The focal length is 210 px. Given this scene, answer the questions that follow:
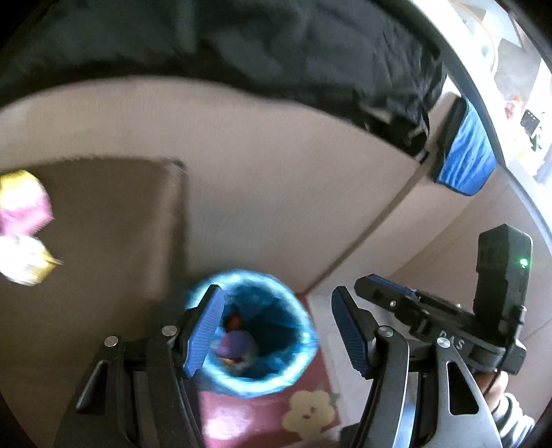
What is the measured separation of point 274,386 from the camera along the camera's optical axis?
0.944 feet

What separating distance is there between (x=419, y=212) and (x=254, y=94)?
0.429 m

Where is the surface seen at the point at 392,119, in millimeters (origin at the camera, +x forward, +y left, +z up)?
(219, -152, 148)

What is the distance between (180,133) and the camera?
19.5 centimetres

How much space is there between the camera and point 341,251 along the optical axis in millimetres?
490

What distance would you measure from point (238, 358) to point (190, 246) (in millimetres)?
291

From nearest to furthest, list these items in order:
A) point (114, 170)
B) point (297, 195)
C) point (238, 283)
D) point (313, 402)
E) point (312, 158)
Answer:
1. point (114, 170)
2. point (312, 158)
3. point (297, 195)
4. point (238, 283)
5. point (313, 402)

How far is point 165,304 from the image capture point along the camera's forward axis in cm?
13.6

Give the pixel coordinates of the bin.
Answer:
[253, 331]

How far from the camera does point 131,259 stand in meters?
0.135

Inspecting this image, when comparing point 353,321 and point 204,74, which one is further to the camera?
point 204,74

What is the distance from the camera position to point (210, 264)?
0.404 m

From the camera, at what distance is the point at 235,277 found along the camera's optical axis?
396 millimetres

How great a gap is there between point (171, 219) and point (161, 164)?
0.077 m

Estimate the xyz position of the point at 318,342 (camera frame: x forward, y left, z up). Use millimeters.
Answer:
(666, -149, -387)

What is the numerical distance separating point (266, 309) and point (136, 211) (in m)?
0.349

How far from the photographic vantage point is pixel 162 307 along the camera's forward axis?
0.130 metres

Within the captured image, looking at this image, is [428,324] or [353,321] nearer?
[353,321]
